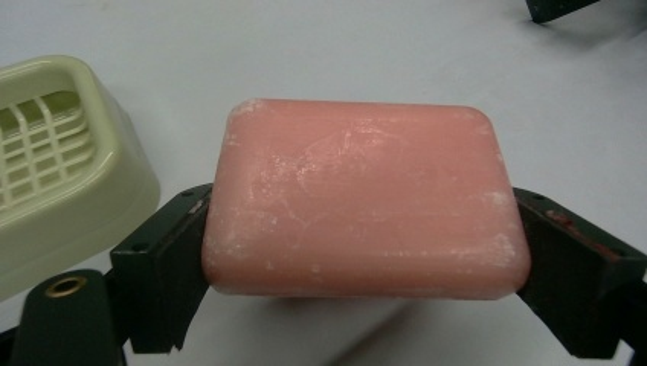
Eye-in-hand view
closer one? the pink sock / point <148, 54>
I don't see the pink sock anywhere in the frame.
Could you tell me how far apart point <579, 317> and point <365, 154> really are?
5.5 cm.
